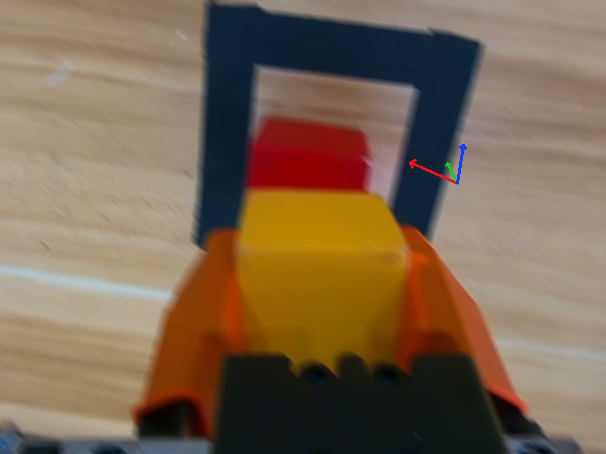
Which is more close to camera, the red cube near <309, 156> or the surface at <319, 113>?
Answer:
The red cube near <309, 156>.
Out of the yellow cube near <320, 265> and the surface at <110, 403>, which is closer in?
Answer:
The yellow cube near <320, 265>.
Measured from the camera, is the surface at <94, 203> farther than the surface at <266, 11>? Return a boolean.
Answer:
True
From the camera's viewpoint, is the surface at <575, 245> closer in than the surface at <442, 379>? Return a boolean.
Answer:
False
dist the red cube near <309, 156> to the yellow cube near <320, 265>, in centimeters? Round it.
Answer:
6 centimetres.
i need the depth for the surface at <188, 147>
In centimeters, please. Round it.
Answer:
21 centimetres.
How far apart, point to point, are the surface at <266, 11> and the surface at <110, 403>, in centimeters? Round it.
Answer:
22 centimetres.
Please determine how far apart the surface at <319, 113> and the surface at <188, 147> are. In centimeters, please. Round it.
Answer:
6 centimetres.
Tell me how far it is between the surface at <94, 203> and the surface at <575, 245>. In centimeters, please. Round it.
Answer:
21 centimetres.
